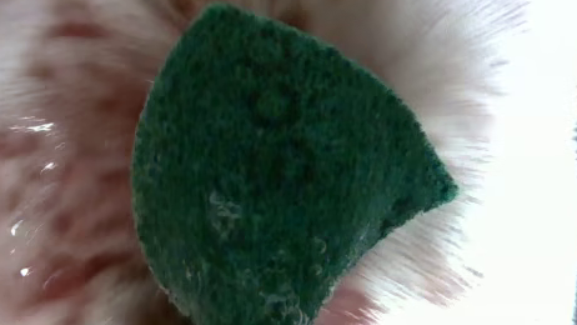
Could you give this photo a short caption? A dark green, rough-textured pad in front of a blurry pink and white background.
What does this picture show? It shows a close-up of a dark green, fuzzy piece that looks like a scouring sponge, with a blurred pinkish and white furry-looking surface behind it and a bright white area on the right.
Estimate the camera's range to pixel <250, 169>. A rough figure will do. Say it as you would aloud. seventy-one millimetres
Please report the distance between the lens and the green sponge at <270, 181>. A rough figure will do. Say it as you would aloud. seventy-two millimetres
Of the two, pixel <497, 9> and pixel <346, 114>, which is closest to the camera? pixel <346, 114>
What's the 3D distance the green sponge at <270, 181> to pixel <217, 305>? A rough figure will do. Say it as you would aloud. twenty-four millimetres
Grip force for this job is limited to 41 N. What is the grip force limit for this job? 41 N
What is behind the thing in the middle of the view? A blurry, furry-looking pink and white surface.
